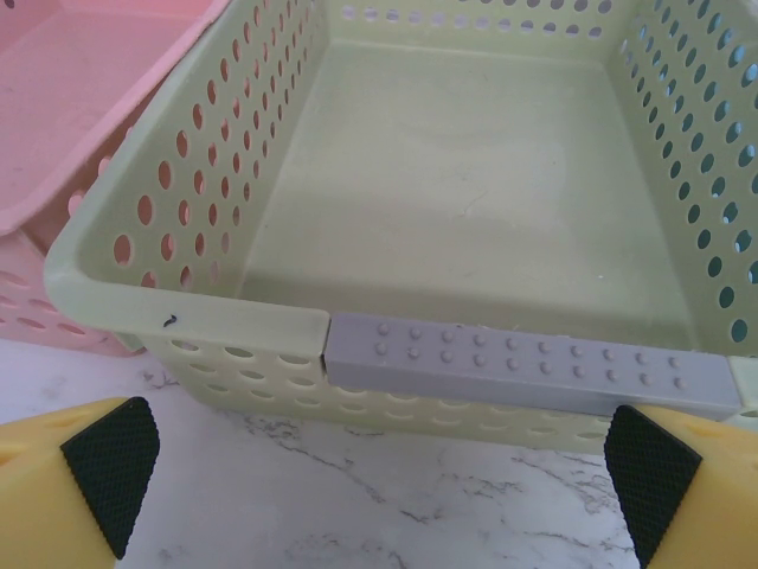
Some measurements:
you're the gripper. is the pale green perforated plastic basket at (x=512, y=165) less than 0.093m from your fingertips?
no
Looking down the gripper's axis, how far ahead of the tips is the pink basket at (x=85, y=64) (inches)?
10.2in forward.
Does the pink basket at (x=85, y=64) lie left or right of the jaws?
Should be left.
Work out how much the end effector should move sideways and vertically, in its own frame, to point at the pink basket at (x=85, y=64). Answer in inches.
The gripper should go 7.7in left and 2.0in up.
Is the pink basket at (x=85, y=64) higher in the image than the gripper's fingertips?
Yes.
